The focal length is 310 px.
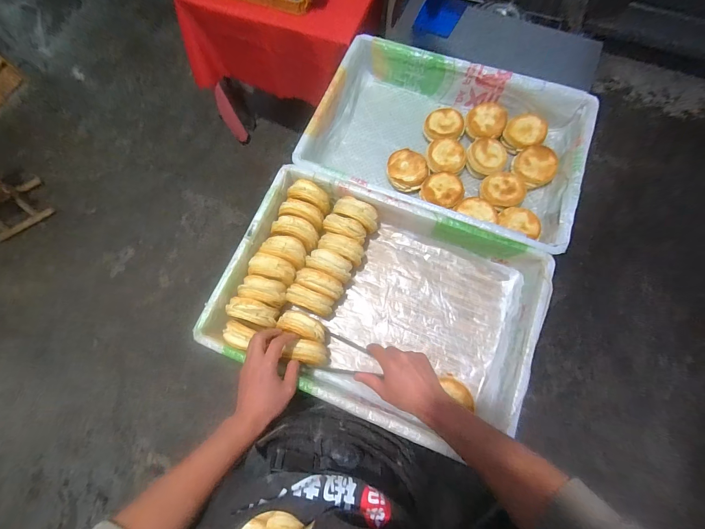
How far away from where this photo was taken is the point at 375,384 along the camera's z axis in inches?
21.37

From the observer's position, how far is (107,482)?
1397mm

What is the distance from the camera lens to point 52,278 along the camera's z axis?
1611 mm

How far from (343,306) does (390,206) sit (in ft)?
0.797

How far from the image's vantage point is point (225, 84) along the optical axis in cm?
149.2

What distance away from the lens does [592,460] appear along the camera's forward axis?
1339mm

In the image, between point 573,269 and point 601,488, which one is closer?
point 601,488

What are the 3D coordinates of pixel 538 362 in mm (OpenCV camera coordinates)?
(876, 462, 1452)

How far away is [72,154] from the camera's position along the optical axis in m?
1.720

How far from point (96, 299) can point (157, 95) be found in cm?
128.0

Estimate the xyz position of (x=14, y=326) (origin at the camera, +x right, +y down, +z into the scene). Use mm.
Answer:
(-1730, 319, 1579)

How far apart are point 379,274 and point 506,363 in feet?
1.017

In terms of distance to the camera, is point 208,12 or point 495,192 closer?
point 495,192

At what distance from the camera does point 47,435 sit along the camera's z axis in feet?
4.678

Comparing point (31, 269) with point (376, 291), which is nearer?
point (376, 291)

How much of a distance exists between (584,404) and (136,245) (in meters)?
2.313

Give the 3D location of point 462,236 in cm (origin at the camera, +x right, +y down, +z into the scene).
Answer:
(22.7, -5.8, 63.7)

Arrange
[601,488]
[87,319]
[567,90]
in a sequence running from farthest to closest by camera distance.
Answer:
[87,319] > [601,488] > [567,90]

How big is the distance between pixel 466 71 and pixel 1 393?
241.4 cm

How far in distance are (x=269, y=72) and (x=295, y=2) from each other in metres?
0.346

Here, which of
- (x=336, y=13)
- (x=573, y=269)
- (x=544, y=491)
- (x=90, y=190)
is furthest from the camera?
(x=573, y=269)

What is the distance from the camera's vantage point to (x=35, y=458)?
1.390m

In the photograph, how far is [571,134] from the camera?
756mm
